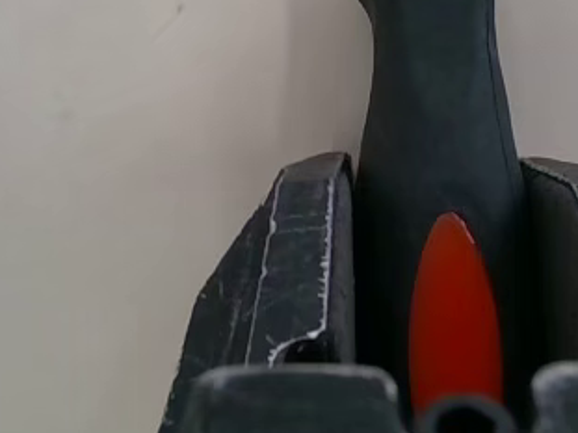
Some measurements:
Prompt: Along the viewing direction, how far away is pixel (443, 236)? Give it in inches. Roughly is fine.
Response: 3 in

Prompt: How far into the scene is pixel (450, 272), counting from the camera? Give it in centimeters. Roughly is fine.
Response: 8 cm

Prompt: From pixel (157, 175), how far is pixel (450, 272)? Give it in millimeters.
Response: 47 mm

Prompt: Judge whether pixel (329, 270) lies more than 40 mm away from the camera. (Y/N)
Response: Y

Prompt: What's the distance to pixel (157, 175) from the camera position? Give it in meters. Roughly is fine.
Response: 0.11 m

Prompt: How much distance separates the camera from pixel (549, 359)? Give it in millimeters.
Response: 83 mm

